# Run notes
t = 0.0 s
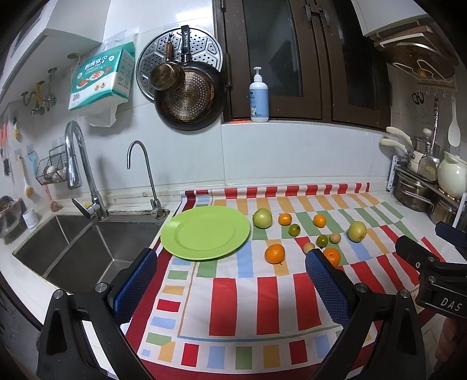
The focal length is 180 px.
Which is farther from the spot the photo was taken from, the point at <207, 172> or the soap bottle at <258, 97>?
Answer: The point at <207, 172>.
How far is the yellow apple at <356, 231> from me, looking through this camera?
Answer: 33.8 centimetres.
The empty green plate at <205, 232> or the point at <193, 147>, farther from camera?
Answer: The point at <193, 147>.
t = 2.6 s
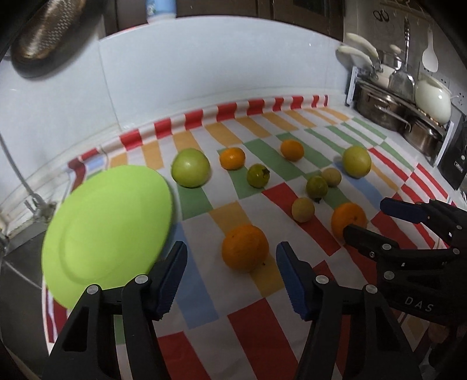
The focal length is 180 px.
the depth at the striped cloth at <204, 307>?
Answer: 13.1 centimetres.
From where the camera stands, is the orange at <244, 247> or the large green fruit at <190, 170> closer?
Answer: The orange.
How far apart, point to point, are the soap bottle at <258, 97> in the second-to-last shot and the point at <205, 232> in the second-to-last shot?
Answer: 42.8 centimetres.
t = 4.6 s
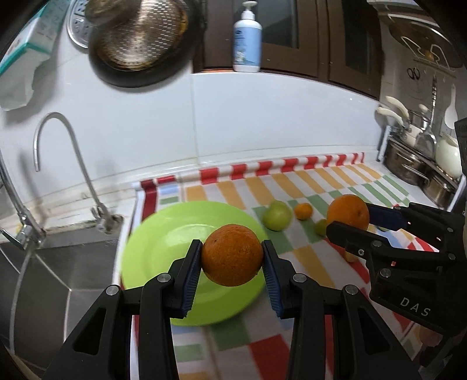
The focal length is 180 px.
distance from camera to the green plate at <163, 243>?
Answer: 26.6 centimetres.
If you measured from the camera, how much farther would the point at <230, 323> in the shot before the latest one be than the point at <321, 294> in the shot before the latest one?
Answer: 5.5 centimetres.
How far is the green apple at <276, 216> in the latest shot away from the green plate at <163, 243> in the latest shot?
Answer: 18.3 centimetres.
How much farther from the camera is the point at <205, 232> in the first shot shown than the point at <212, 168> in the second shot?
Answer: 18.2 centimetres.
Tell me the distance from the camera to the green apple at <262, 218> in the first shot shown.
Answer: 42.7 centimetres.
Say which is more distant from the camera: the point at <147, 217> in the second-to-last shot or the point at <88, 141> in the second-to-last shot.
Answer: The point at <88, 141> in the second-to-last shot.
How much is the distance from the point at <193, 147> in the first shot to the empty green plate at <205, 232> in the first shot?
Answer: 28.5 centimetres.
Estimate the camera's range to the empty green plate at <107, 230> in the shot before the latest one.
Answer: 18.2 centimetres.
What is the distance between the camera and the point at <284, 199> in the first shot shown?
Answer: 57.9 centimetres.
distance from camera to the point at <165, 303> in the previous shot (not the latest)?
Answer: 7.1 centimetres.
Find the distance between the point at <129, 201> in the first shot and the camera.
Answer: 62.8 centimetres.
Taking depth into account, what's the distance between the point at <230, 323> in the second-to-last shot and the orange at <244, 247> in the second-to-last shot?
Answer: 6.7 centimetres.
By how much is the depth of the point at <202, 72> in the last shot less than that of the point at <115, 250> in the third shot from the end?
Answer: 31.1 centimetres.
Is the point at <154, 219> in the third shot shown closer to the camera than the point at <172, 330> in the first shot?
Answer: No.
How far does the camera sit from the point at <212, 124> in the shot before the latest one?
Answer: 36.2 centimetres.
